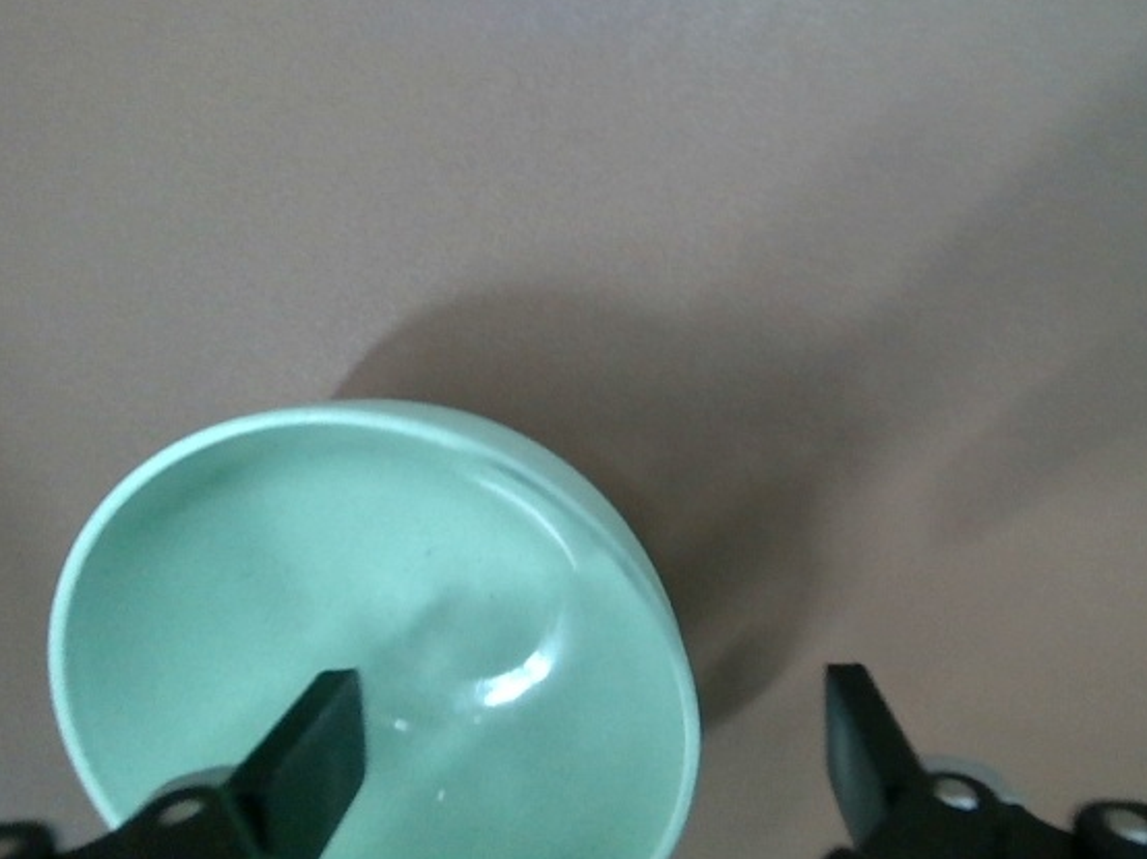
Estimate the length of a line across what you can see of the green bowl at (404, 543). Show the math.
Real span ≈ 12.1 cm
Opposite edges: (50, 640), (680, 640)
Apparent span = 680 − 50 = 630 px
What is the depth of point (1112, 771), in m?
0.206
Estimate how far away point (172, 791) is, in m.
0.105
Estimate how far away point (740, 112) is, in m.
0.173
